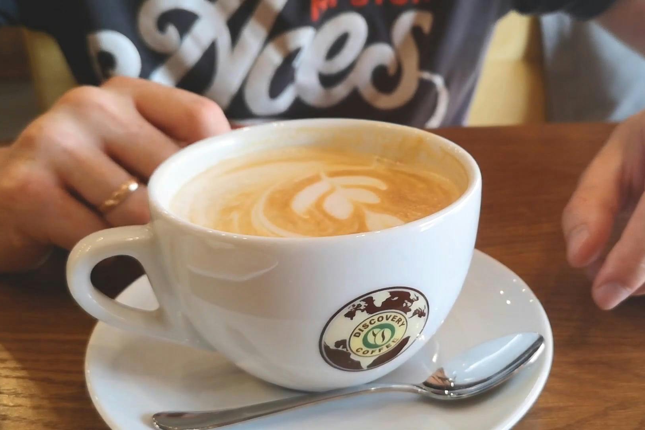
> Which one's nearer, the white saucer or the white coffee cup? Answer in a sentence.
The nearer one is the white coffee cup.
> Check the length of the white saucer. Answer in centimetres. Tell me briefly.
Somewhere around 16.1 centimeters.
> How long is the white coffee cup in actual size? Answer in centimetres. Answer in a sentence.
I'd say 13.0 centimeters.
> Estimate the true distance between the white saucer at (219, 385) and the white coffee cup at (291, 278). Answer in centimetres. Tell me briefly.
6.1 centimeters or so.
